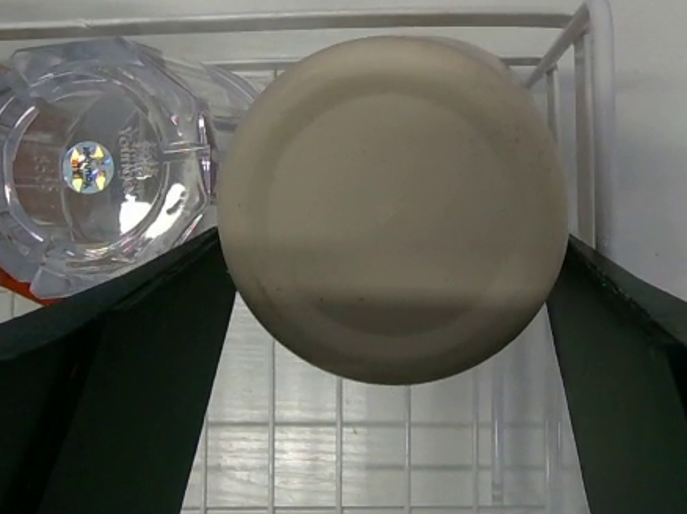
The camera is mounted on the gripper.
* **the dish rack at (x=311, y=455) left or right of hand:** left
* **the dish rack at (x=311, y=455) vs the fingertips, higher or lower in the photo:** lower
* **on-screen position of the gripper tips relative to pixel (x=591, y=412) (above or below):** above
